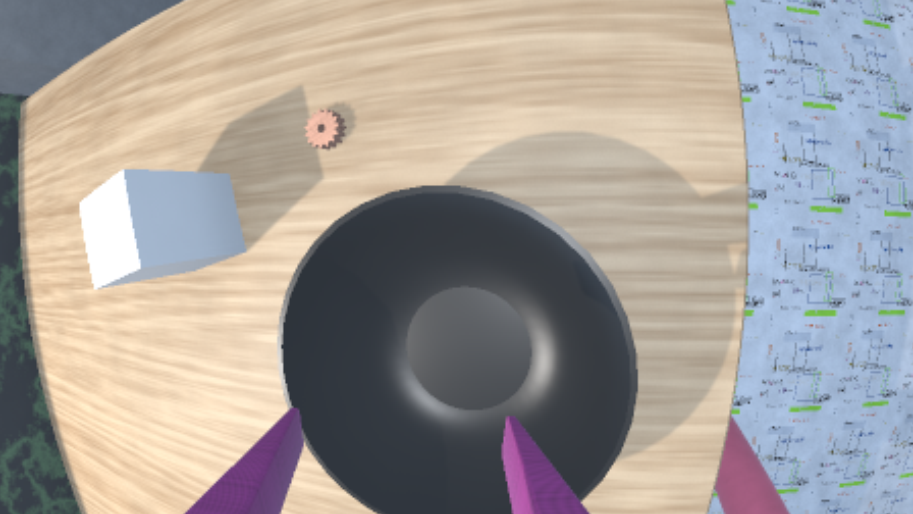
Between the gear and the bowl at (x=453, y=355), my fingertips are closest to the bowl.
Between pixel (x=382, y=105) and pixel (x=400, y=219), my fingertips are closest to pixel (x=400, y=219).
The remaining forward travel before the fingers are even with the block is 0.10 metres.
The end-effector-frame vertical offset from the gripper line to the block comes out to 0.05 metres up.
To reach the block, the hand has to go left.
